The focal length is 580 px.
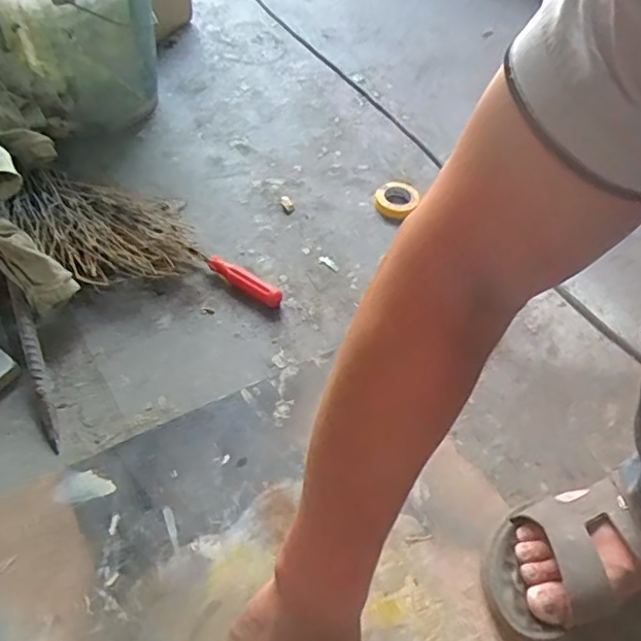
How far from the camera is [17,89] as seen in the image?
70.6 cm

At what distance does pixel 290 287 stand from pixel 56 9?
444mm

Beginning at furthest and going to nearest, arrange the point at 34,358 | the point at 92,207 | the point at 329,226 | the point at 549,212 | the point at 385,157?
1. the point at 385,157
2. the point at 329,226
3. the point at 92,207
4. the point at 34,358
5. the point at 549,212

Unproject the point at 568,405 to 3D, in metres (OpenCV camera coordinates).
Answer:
(0.263, 0.090, 0.635)

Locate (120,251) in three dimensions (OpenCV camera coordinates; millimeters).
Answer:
(-230, -79, 659)

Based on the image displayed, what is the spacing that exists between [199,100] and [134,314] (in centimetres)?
44.2

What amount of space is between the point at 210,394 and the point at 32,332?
199mm

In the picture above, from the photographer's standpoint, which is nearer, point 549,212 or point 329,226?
point 549,212

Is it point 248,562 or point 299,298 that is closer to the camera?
point 248,562

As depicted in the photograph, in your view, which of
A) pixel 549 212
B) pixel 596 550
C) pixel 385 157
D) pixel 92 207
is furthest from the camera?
pixel 385 157

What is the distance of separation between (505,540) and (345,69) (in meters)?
0.832

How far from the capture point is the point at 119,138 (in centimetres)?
84.7

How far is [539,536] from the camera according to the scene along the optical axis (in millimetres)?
512

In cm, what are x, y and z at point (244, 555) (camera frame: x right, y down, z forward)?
(-6.5, 20.1, 50.3)

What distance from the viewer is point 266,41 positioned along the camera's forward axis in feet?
3.576

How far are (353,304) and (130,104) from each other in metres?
0.461

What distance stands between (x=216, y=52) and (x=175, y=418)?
2.445ft

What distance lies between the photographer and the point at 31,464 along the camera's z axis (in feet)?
1.787

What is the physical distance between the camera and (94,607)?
0.472m

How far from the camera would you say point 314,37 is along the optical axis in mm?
1113

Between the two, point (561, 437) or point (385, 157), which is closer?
point (561, 437)

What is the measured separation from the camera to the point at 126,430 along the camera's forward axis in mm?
579

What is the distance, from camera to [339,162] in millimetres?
869
